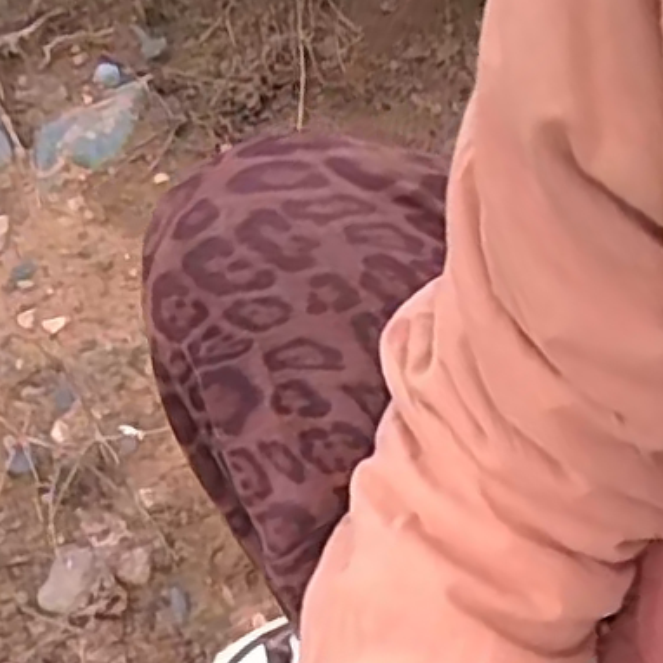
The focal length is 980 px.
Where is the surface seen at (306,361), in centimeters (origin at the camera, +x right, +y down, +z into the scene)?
(-1.0, 1.2, 37.7)

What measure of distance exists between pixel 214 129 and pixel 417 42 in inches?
9.77

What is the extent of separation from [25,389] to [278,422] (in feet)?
1.518

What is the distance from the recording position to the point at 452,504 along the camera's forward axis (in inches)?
13.53

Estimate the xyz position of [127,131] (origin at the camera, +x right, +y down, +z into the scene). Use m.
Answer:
(-0.195, -0.191, 0.931)

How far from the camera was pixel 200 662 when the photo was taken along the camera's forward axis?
685 mm

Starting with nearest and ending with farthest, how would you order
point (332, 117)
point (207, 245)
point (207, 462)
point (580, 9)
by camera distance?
point (580, 9) → point (207, 245) → point (207, 462) → point (332, 117)

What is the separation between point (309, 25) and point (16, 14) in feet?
1.022

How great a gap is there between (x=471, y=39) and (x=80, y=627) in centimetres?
70.2

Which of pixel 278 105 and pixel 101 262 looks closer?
pixel 101 262

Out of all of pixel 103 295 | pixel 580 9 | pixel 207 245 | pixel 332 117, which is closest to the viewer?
pixel 580 9

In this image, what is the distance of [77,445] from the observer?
2.500ft

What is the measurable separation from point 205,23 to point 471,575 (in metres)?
0.828

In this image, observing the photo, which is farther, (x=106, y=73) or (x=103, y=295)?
(x=106, y=73)

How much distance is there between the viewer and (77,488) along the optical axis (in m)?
0.748

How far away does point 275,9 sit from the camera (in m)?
1.013

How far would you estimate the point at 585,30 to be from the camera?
198 mm

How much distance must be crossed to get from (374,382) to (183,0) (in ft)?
2.587

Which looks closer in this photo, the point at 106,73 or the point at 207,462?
the point at 207,462

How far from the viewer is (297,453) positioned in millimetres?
391

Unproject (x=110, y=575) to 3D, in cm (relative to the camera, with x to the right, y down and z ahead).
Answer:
(-16.2, 17.8, 71.3)

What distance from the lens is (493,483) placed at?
328 mm

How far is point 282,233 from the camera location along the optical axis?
0.372 metres
